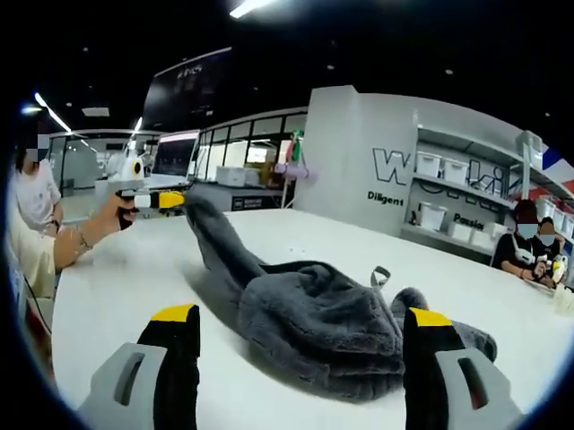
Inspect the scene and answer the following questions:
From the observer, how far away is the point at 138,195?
235 millimetres

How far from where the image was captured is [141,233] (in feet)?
1.388

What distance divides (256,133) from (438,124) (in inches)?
161.72

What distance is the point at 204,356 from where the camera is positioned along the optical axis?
15.3cm

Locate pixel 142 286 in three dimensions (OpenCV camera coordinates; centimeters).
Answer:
(-26.2, 10.5, 22.7)

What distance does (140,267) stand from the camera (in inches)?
10.74

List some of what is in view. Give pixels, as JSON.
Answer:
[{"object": "grey towel", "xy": [314, 313]}, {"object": "white tabletop", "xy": [134, 269]}]

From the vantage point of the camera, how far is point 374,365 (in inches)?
5.18

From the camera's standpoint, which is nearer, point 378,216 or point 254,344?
point 254,344

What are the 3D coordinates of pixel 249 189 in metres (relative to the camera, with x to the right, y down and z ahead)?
(-0.644, -0.463, 2.459)

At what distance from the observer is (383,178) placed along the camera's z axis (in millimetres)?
2420

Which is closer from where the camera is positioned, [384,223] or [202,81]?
[202,81]

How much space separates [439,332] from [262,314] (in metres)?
0.162

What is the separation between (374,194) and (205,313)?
2.648 meters

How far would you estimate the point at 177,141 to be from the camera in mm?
736

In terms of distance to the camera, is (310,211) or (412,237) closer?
(412,237)

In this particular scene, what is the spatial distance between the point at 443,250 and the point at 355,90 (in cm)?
269.6

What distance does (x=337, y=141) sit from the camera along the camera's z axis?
2.612 metres
